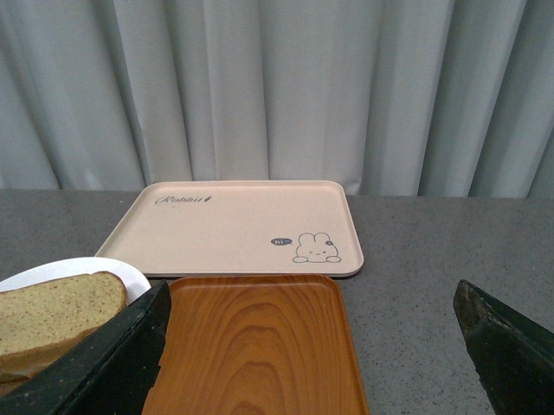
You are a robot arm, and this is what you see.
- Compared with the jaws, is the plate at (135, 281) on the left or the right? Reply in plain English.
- Measured against the claw, the plate at (135, 281) lies left.
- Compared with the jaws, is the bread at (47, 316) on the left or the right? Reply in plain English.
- Measured against the claw, the bread at (47, 316) lies left.
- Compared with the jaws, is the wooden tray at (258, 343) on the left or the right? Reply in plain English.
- Measured against the claw, the wooden tray at (258, 343) lies left.
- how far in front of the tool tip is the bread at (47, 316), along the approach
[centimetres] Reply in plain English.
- The along-axis distance from the fingertips to the bread at (47, 316) works out to 15.2 cm.
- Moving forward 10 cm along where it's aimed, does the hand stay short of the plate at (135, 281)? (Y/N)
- Y
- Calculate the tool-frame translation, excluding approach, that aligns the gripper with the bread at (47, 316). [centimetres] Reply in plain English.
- The alignment correction needed for the bread at (47, 316) in the tool frame is 22.5 cm left and 17.7 cm down.
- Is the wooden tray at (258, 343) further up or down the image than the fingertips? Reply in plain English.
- In the image, the wooden tray at (258, 343) appears further down.
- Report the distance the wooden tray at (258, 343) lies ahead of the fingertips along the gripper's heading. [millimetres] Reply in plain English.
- The forward distance from the fingertips along the gripper's pointing direction to the wooden tray at (258, 343) is 173 mm.
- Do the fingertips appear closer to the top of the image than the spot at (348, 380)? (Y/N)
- Y.
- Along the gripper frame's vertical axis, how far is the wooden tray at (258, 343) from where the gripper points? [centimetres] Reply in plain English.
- The up/down offset of the wooden tray at (258, 343) from the tool axis, in the gripper's frame, is 23.8 cm down.
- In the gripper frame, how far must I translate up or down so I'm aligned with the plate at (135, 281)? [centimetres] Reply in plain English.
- The gripper's vertical error to the plate at (135, 281), expressed in its own frame, is 21.0 cm down.
